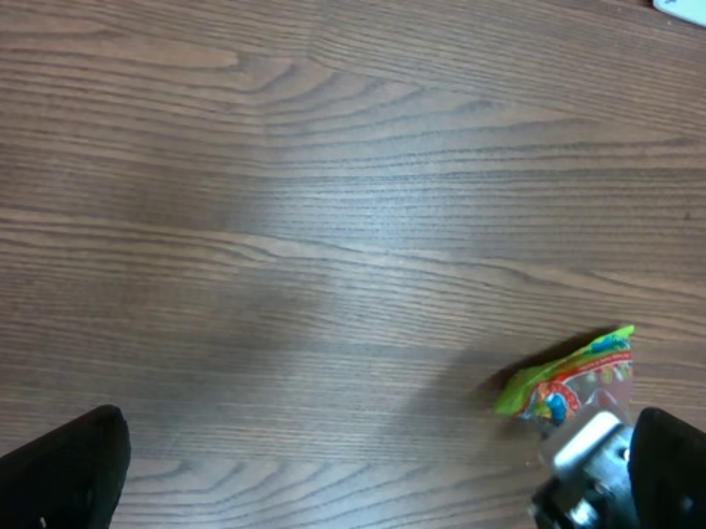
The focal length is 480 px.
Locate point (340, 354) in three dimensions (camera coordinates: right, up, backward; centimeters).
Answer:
(-0.9, -6.6, -35.2)

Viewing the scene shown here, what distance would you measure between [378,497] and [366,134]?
27.4cm

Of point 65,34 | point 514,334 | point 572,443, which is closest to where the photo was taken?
point 572,443

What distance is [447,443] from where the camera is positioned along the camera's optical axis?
0.370 meters

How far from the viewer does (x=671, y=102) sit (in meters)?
0.382

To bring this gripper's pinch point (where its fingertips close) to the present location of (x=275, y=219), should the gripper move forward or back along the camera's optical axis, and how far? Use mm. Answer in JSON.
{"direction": "forward", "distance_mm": 244}

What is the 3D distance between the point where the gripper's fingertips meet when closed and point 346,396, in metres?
0.268

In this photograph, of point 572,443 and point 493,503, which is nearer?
point 572,443

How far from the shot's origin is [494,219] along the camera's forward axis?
1.195 feet

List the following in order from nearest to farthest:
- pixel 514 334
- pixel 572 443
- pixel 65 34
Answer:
pixel 572 443 → pixel 65 34 → pixel 514 334

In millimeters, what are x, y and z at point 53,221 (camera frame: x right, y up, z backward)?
(-195, 28, -318)

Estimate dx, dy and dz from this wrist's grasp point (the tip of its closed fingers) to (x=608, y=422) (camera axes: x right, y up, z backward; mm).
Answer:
(122, -43, -132)

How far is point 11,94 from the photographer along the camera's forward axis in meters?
0.310

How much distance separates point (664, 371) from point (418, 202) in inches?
10.33

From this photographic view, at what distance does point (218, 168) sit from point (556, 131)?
0.258 metres

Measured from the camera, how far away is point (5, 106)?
12.20 inches

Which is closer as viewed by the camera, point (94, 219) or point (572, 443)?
point (572, 443)

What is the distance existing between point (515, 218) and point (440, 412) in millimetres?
162

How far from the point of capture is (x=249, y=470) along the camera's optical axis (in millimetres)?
347

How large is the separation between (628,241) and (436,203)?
0.557 ft

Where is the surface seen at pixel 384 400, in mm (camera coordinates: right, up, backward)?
(24, -103, -360)

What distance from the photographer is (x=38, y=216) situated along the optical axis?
0.316 metres

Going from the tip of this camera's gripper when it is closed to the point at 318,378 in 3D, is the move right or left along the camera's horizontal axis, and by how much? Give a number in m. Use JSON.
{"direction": "left", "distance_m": 0.028}

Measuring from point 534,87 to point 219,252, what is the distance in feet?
0.877

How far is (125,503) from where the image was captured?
0.336 m

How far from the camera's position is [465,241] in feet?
1.187
